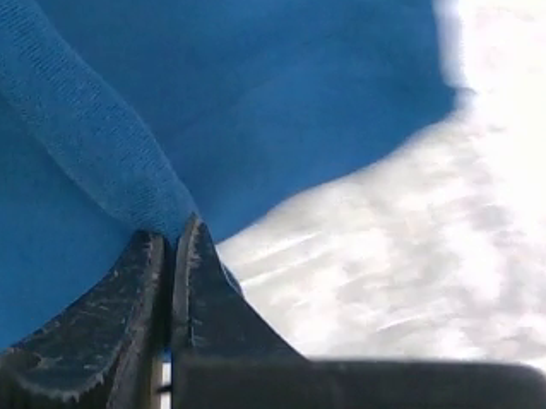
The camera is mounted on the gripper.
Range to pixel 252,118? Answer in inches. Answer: Close to 9.5 inches.
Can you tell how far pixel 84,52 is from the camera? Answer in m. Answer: I'd estimate 0.222 metres.
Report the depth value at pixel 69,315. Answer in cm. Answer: Approximately 9.1 centimetres.
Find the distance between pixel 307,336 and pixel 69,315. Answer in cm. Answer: They're about 19.2 centimetres apart.
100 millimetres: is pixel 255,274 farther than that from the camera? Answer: yes
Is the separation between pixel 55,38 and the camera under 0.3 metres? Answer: yes
